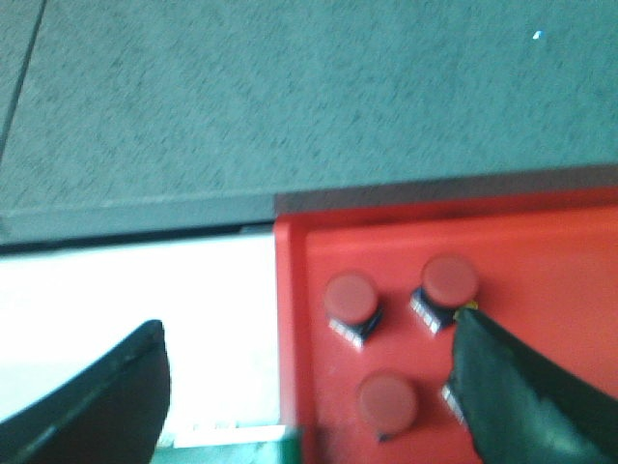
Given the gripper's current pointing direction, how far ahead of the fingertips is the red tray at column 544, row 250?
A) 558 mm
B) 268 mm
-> B)
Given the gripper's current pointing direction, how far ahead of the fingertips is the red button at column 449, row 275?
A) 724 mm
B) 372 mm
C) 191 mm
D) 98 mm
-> C)
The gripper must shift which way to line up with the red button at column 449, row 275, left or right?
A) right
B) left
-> A)
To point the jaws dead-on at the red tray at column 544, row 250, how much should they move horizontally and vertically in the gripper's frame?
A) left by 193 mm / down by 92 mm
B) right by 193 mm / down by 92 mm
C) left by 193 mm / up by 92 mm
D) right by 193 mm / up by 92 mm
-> B)
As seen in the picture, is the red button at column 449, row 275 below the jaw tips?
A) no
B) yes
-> A)
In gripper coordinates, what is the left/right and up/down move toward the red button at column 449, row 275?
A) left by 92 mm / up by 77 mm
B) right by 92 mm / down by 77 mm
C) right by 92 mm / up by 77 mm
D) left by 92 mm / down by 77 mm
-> B)
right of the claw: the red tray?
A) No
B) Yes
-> B)
